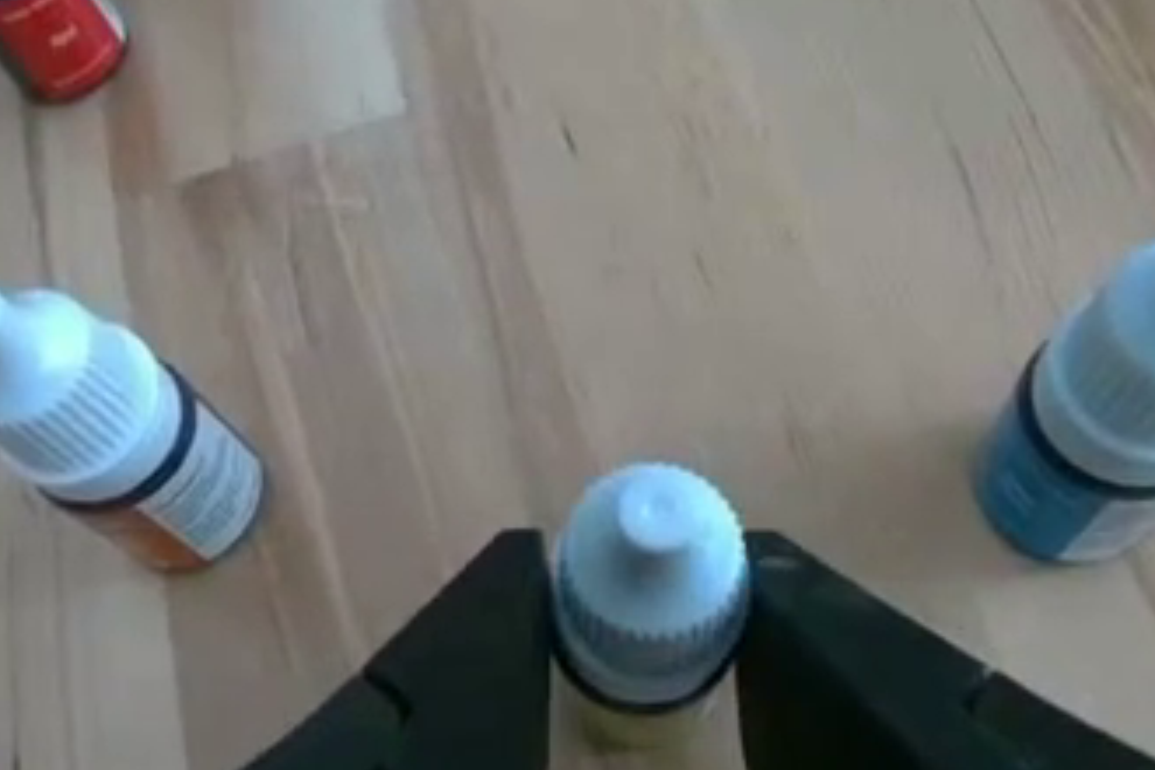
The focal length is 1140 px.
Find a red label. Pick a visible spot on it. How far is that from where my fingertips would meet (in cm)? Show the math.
Where the fingertips would meet: at (639, 575), depth ≈ 10.9 cm
Red label: at (57, 29), depth ≈ 15.9 cm
Forward = object depth − fingertip depth = 15.9 − 10.9 = 5.0 cm
Right of the fingertips ≈ -7.7 cm
Down from the fingertips ≈ -6.8 cm
Distance = √(forward² + right² + down²) = √(5.0² + (-7.7)² + (-6.8)²) = 11.4 cm
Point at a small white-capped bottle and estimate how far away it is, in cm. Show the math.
Location: (96, 425)
Opposite edges: (33, 482), (152, 353)
Span in pixels = √((152 − 33)² + (482 − 353)²) = 176 px
Physical span ≈ 1.7 cm
Depth = focal length × physical span ÷ span in pixels = 1140 × 1.7 ÷ 176 = 11.0 cm
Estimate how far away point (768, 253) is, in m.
0.144
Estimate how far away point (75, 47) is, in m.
0.163
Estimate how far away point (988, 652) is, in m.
0.120
